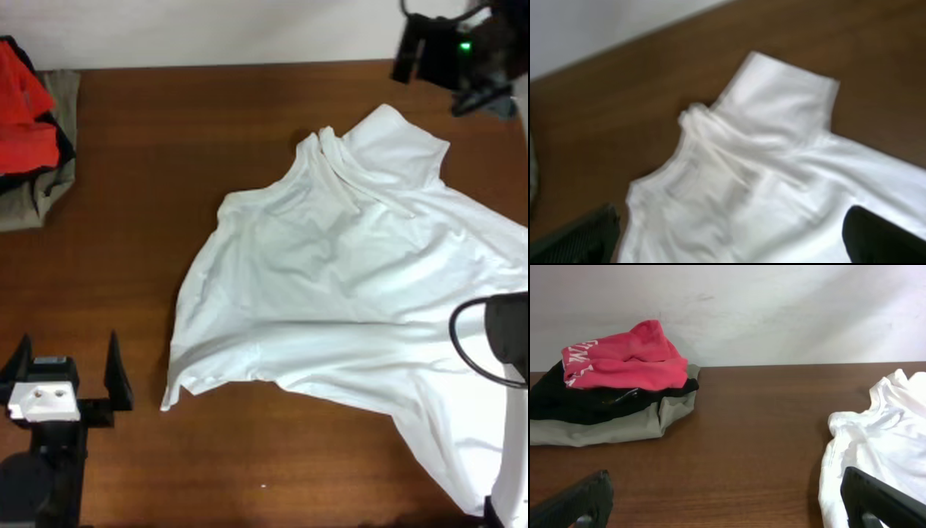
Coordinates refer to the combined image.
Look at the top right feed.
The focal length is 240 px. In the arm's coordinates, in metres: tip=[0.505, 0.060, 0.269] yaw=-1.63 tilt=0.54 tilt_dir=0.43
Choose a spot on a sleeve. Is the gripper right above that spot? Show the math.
Sleeve: at (781, 98)
Spot straight below the gripper: (783, 158)
Offset right in the image ≈ -0.001 m
Offset up in the image ≈ 0.090 m
Image right, in the arm's axes = (cos(yaw), sin(yaw)) = (cos(-1.63), sin(-1.63)) = (-0.059, -0.998)
Image up, in the arm's axes = (-sin(yaw), cos(yaw)) = (0.998, -0.059)
Move = offset right · image right + offset up · image up = -0.001 · (-0.059, -0.998) + 0.090 · (0.998, -0.059) = (0.090, -0.004) m
Target = tip + move = (0.505, 0.060) + (0.090, -0.004) = (0.595, 0.056) m
Distance to move = √(0.090² + (-0.004)²) = 0.090 m
Lined up (within 0.02 m)? 0.090 ≥ 0.02, so no
